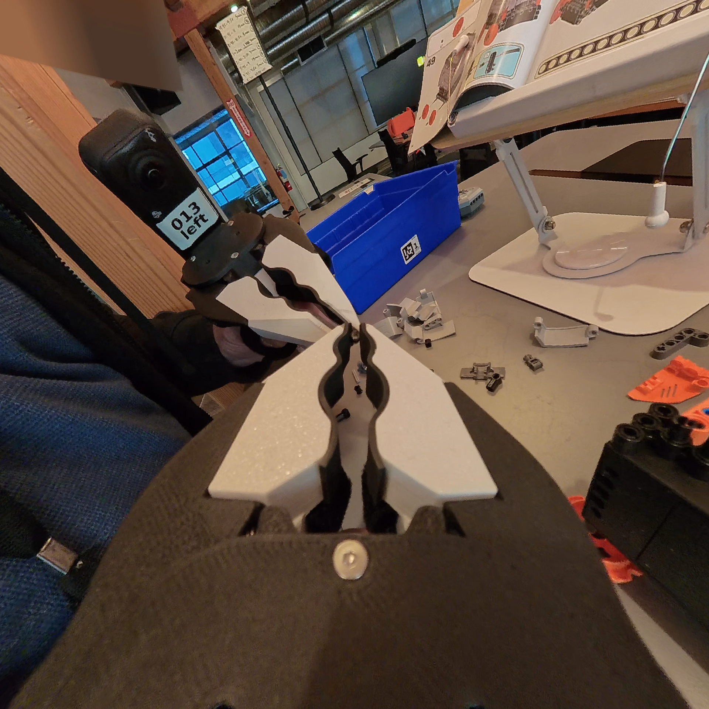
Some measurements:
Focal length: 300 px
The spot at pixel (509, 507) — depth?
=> Seen from the camera, the spot at pixel (509, 507) lies at a depth of 6.1 cm.
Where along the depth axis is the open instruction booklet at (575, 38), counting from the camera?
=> Relative to the camera, the open instruction booklet at (575, 38) sits at a depth of 20.8 cm.
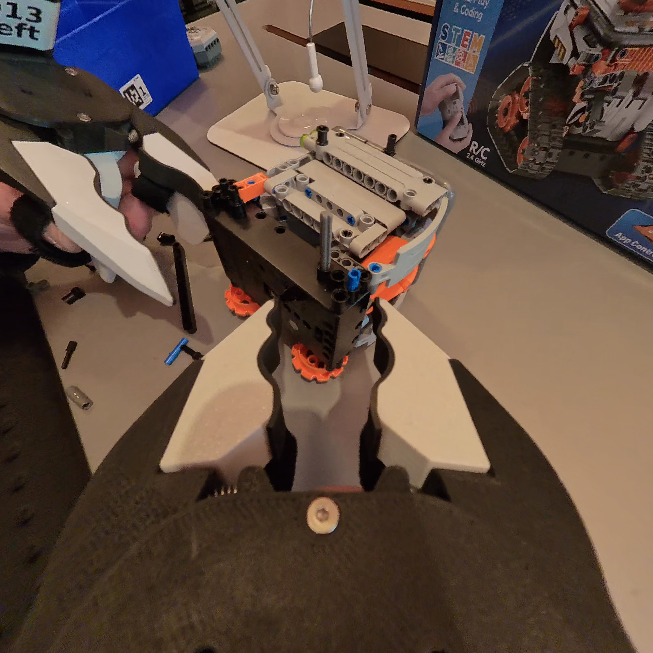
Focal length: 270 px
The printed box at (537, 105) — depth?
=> Seen from the camera, the printed box at (537, 105) lies at a depth of 21.6 cm.
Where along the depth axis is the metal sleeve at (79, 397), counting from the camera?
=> Relative to the camera, the metal sleeve at (79, 397) sits at a depth of 20.6 cm.
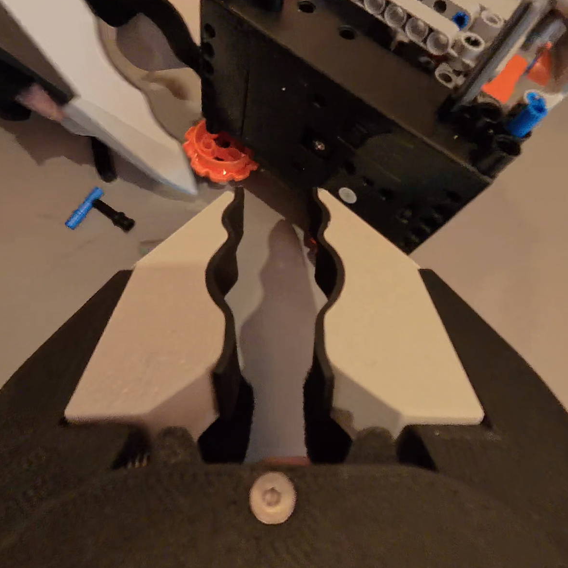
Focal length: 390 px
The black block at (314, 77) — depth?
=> Seen from the camera, the black block at (314, 77) lies at a depth of 10.8 cm.
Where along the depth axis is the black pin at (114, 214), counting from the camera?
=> Relative to the camera, the black pin at (114, 214) sits at a depth of 18.5 cm.
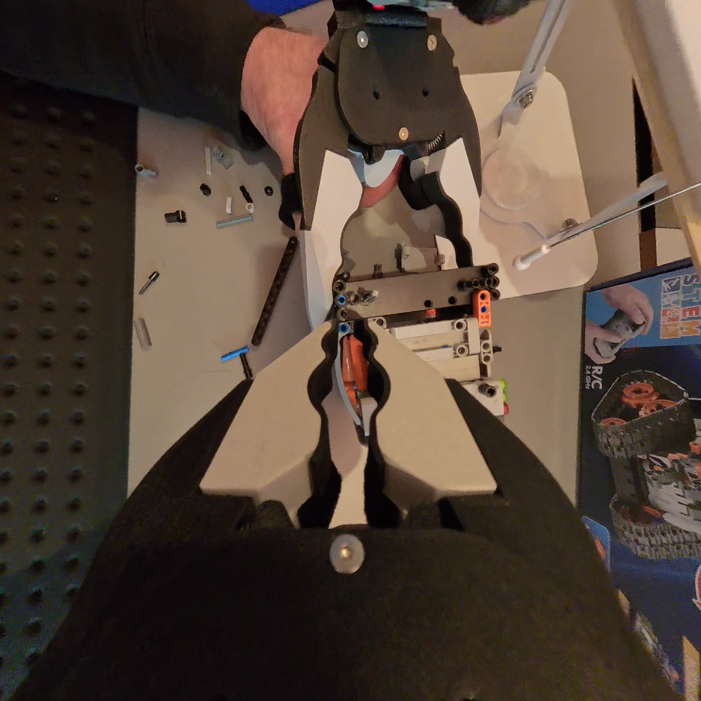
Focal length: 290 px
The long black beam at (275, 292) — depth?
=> Seen from the camera, the long black beam at (275, 292) lies at a depth of 26.1 cm.
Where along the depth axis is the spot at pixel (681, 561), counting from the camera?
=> Relative to the camera, the spot at pixel (681, 561) sits at a depth of 20.7 cm.
